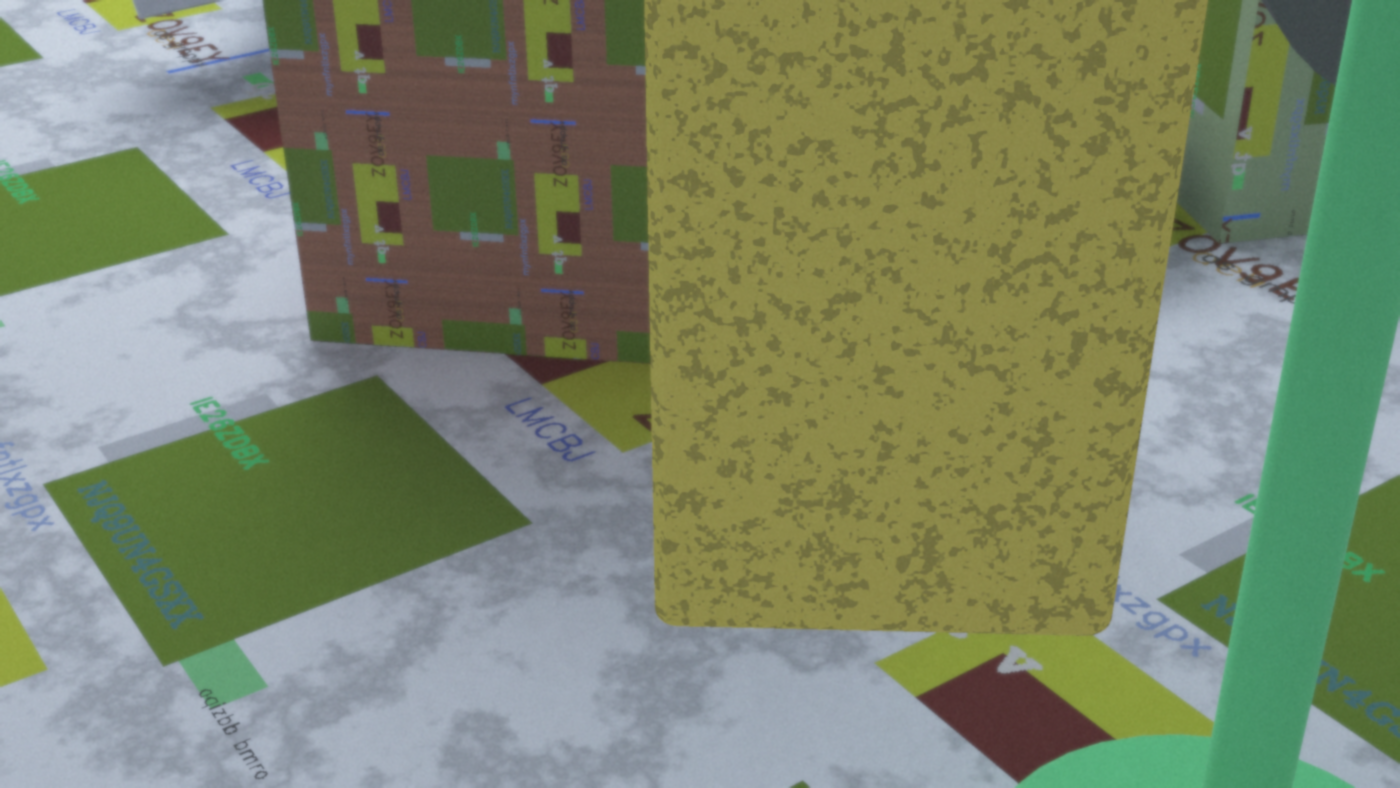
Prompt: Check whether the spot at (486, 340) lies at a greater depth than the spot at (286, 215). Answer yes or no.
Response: no

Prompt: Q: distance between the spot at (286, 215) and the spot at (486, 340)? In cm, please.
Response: 18.1

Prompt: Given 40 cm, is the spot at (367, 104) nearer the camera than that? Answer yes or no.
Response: no

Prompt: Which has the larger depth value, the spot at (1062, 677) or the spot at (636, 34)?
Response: spot at (636, 34)

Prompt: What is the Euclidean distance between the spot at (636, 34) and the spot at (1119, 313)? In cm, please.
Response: 46.4

